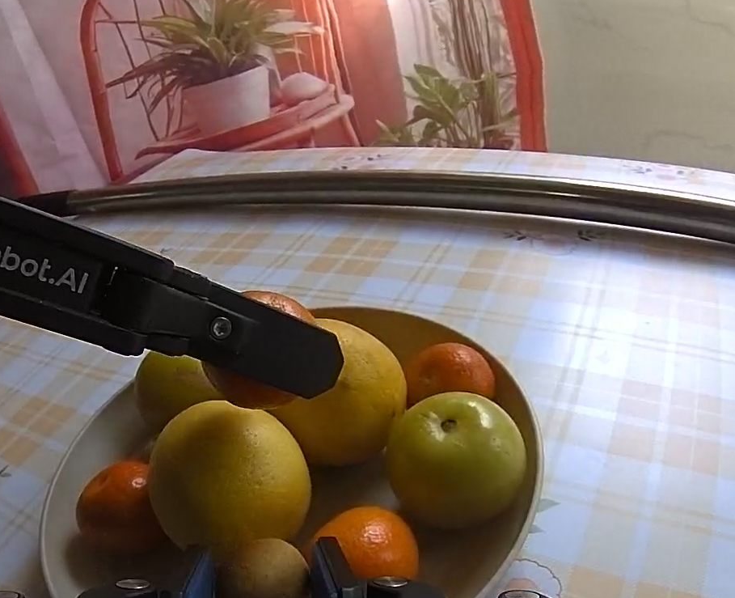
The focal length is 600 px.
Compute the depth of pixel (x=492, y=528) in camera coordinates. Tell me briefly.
The depth is 0.190 m.
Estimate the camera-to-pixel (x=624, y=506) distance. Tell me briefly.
Its depth is about 0.204 m.
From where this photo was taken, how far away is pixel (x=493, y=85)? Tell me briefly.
Depth: 1.172 m.
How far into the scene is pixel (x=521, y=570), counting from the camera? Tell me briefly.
Roughly 0.189 m from the viewpoint.
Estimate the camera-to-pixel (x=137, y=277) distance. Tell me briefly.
It's roughly 0.112 m from the lens.
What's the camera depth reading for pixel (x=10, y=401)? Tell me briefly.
Its depth is about 0.332 m.
